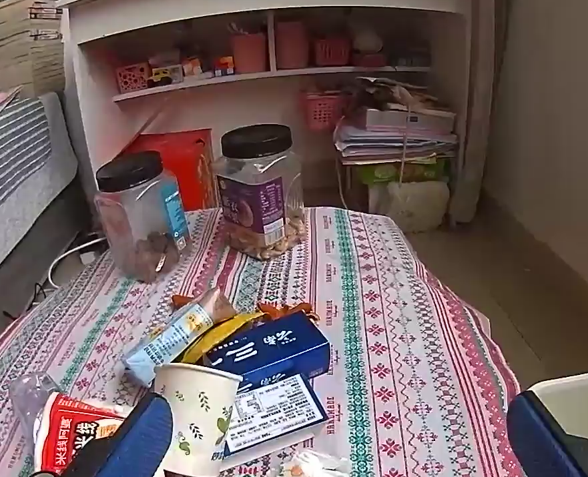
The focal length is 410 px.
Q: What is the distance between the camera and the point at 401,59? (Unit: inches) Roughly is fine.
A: Roughly 45 inches.
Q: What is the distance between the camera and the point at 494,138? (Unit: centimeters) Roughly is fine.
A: Depth: 105 centimeters.
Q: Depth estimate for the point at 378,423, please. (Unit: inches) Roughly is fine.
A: It's about 12 inches away.
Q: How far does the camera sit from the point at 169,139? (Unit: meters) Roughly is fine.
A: About 1.20 meters.
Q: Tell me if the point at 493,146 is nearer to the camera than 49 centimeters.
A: Nope
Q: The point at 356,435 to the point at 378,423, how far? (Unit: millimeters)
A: The distance is about 22 millimeters.
